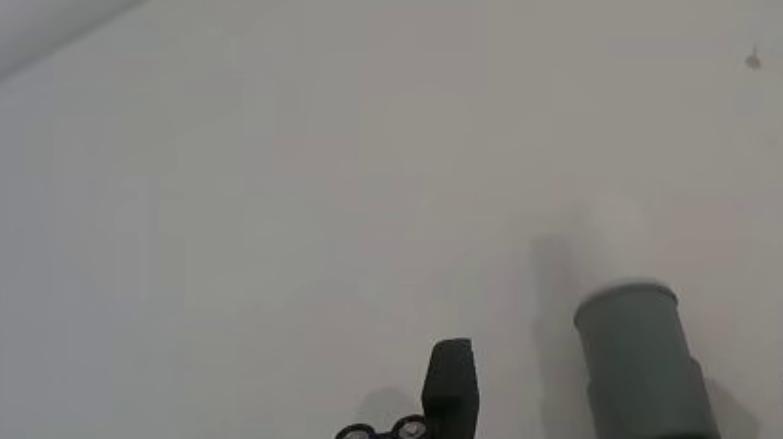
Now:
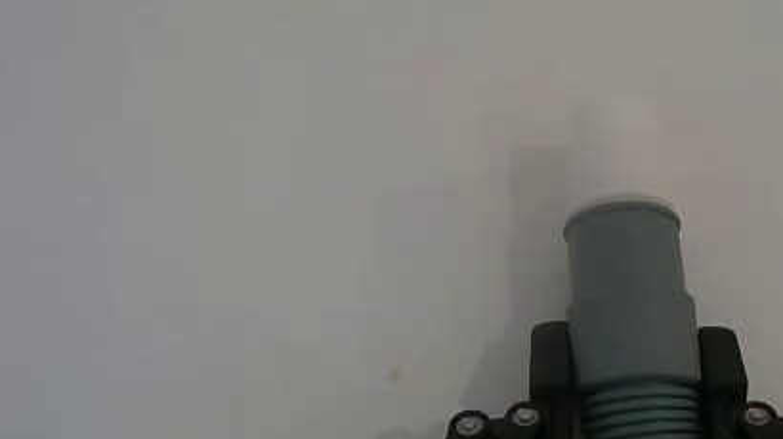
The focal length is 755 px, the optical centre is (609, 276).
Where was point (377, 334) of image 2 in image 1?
out of view
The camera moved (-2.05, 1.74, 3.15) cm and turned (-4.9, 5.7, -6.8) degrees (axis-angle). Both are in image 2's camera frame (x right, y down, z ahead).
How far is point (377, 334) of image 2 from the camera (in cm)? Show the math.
Same point in image 1: out of view, so can't triangulate
Estimated depth ≈ 16.3 cm
